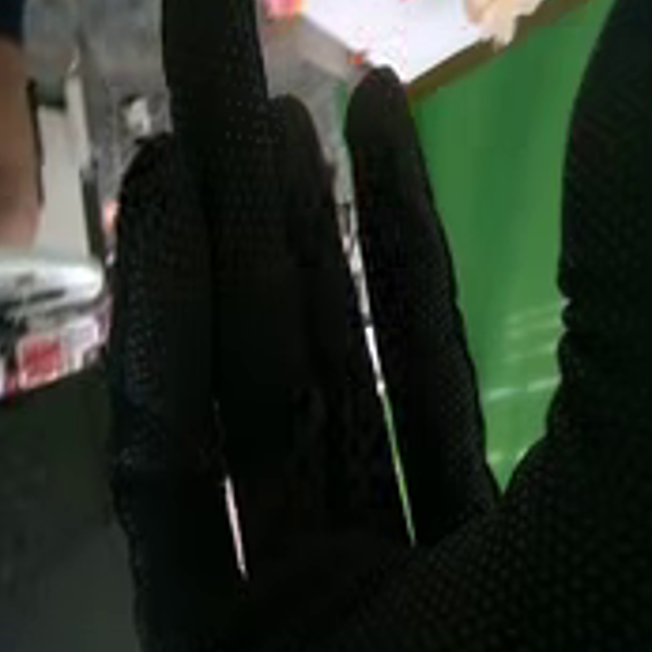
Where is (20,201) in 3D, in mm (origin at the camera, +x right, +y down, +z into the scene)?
(-884, -204, 1280)

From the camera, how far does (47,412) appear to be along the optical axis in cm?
68.1

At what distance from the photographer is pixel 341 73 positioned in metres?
0.398

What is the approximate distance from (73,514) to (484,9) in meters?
0.693

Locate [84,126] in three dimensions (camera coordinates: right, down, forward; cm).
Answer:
(-119.5, -55.9, 217.5)

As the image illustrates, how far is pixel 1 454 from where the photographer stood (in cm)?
61.2

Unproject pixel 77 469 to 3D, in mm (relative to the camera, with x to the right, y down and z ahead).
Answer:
(-396, 129, 700)

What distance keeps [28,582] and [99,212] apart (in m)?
1.866

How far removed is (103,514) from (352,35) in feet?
2.025

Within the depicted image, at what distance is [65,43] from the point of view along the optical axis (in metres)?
1.727

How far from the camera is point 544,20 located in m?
0.404

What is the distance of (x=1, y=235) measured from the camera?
123.1cm

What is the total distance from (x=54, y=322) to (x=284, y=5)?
28.69 inches

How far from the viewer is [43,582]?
2.029ft

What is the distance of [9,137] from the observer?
1284mm

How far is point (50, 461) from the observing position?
26.24 inches
